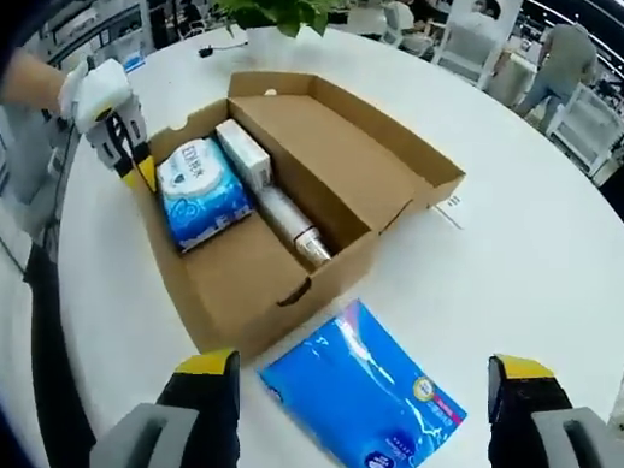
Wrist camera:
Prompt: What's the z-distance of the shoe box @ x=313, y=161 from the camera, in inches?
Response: 9.2 inches.

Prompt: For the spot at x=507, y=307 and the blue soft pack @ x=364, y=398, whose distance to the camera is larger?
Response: The spot at x=507, y=307.

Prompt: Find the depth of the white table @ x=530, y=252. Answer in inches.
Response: 10.8 inches.

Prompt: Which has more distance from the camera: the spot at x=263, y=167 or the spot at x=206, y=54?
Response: The spot at x=206, y=54.

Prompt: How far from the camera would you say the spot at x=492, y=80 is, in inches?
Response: 73.9 inches.

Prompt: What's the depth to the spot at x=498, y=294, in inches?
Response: 9.5 inches.

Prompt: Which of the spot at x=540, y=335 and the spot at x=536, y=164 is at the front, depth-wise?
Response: The spot at x=540, y=335.

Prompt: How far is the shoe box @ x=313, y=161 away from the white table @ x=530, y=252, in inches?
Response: 13.2 inches.

